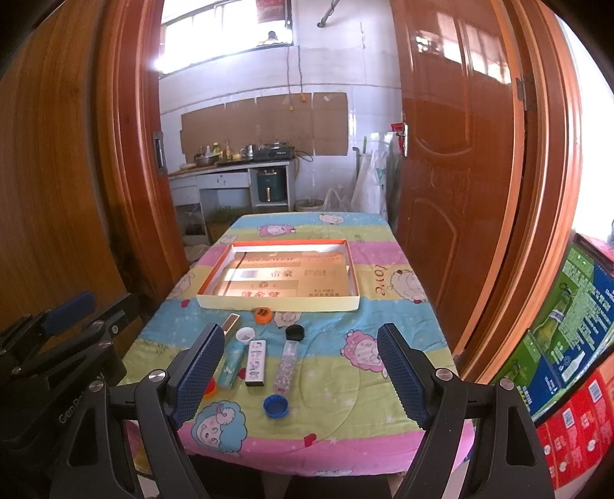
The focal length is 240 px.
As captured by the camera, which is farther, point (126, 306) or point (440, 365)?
point (440, 365)

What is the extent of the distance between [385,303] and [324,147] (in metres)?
2.110

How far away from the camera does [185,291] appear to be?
18.73 inches

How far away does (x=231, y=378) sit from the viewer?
284mm

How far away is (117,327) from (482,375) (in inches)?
33.26

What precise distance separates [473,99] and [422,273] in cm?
77.3

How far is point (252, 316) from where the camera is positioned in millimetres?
408

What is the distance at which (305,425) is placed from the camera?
23.4cm

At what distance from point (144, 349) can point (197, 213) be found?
6.768 ft

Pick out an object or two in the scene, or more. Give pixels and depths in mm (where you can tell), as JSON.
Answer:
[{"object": "black round cap", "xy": [295, 332], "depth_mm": 361}, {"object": "orange round cap", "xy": [263, 314], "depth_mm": 399}, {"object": "slim teal lighter", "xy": [232, 363], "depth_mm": 307}, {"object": "round blue plastic bottle cap", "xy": [276, 406], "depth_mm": 254}, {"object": "clear patterned lighter", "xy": [287, 366]}, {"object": "cartoon-sheep patterned tablecloth", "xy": [387, 391], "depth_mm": 263}]

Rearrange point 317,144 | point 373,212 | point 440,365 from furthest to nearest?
point 317,144, point 373,212, point 440,365

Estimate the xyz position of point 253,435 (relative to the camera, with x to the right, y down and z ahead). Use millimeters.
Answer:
(-57, 204, 220)

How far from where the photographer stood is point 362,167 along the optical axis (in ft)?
5.791

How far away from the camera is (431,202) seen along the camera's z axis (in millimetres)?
859

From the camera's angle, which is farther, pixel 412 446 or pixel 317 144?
pixel 317 144

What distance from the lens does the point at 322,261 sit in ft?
1.791

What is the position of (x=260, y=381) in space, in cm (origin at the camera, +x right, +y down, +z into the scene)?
(-5.5, 15.6, 28.2)

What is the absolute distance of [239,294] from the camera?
18.25 inches
